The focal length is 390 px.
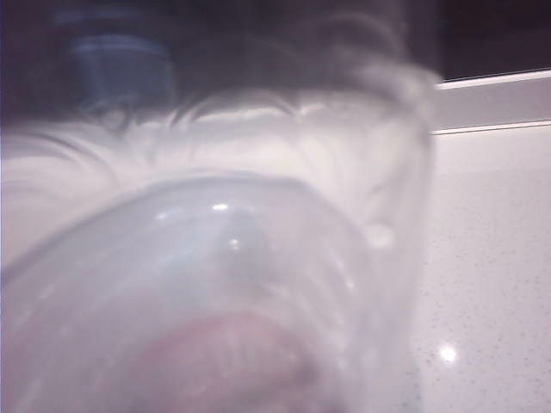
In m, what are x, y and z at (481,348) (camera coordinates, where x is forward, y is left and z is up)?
(0.194, -0.099, -0.071)

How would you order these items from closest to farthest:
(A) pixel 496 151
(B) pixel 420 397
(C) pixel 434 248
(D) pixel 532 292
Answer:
(B) pixel 420 397, (D) pixel 532 292, (C) pixel 434 248, (A) pixel 496 151

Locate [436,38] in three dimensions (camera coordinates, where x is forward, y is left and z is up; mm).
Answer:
(456, -180, 194)

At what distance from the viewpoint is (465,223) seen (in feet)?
0.98

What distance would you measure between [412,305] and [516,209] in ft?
0.46

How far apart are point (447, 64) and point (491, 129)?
0.304 ft

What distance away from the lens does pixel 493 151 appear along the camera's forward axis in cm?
41.4

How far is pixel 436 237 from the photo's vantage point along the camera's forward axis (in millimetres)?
288

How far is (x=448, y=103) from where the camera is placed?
18.25 inches

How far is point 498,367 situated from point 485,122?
355 millimetres

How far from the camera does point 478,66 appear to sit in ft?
1.50

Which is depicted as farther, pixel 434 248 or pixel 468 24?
pixel 468 24

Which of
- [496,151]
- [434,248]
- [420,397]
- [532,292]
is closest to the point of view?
[420,397]

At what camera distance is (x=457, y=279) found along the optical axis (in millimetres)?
244

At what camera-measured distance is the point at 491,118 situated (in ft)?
1.50

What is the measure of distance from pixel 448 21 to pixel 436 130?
4.78 inches

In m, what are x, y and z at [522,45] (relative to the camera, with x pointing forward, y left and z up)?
(0.439, -0.270, 0.179)

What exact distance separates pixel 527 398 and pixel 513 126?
37.3cm

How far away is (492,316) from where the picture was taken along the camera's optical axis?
21.2 cm

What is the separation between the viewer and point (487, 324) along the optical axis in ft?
0.68

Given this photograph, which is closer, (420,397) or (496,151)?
(420,397)

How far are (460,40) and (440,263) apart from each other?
1.031ft

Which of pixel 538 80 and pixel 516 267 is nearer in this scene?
pixel 516 267
